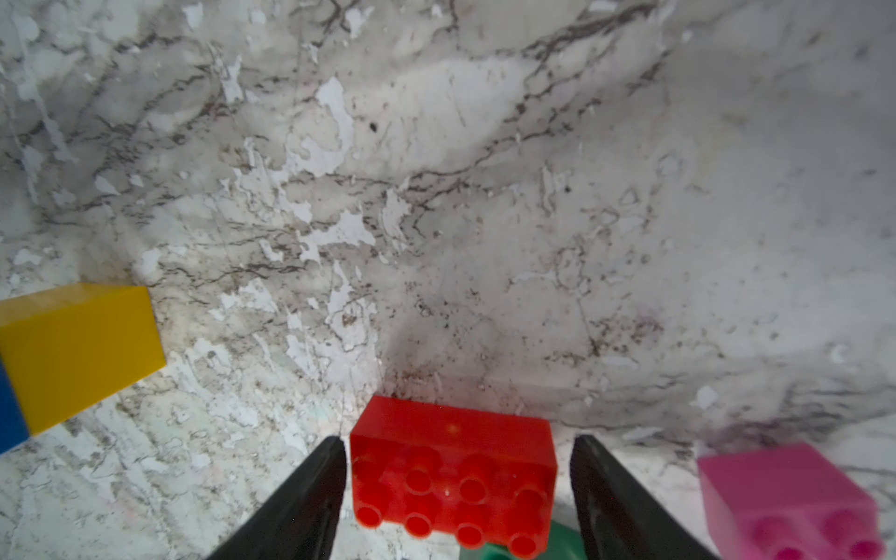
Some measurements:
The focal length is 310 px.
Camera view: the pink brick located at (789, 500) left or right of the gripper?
Right

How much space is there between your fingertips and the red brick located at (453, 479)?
About 0.6 cm

